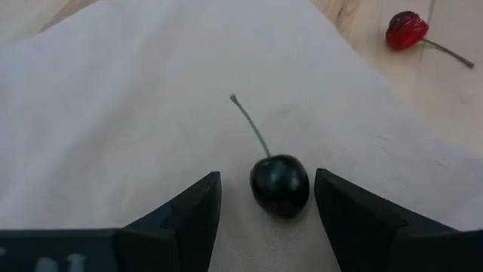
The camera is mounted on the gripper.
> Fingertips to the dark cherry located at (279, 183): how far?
~10 mm
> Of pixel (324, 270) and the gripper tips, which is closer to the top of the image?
The gripper tips
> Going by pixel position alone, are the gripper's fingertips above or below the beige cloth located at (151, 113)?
Below
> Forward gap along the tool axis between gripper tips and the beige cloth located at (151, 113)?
~35 mm
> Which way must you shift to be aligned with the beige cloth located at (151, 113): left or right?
Left
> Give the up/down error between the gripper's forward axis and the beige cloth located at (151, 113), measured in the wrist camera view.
22 mm up
